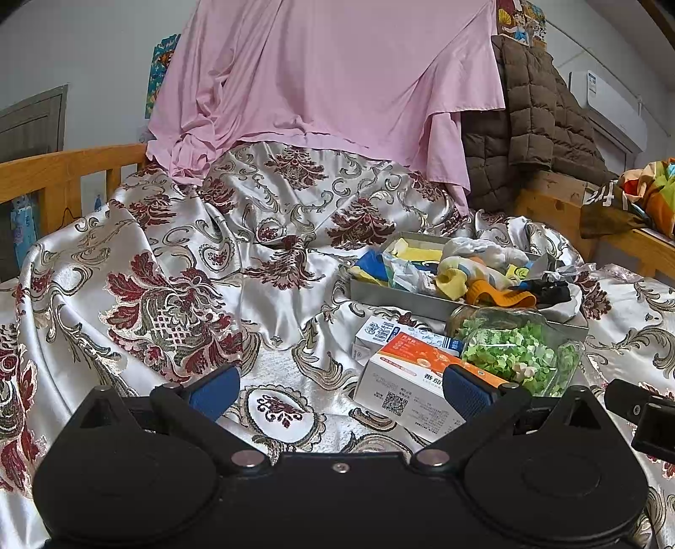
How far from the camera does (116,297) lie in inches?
9.08

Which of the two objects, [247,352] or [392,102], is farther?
[392,102]

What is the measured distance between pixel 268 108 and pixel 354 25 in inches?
19.54

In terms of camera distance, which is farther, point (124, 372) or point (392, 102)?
point (392, 102)

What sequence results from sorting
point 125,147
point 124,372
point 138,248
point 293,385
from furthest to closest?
point 125,147
point 138,248
point 293,385
point 124,372

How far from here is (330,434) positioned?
0.207 m

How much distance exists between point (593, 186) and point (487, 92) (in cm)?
44.4

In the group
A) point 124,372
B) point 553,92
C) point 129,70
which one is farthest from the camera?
point 129,70

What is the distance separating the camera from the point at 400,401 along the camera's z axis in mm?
237

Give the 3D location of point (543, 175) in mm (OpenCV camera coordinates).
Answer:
(599, -343, 751)

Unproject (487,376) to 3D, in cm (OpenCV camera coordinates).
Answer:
(13.4, 7.9, 26.3)

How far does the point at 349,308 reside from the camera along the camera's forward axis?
402mm

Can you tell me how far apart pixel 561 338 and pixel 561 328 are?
0.013 metres

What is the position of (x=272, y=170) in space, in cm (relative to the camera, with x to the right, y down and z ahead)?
(-17.3, -30.0, 73.7)

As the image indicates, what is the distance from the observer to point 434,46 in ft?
3.189

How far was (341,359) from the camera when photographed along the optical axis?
31.0cm

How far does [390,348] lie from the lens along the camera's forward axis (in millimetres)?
270

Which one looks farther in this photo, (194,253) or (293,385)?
(194,253)

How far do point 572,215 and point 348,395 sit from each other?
0.731 meters

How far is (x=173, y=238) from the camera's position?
40.3cm

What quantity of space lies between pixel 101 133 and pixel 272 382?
142.2 centimetres

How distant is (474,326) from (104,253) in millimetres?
423

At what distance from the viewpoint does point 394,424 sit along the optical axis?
23.0 cm
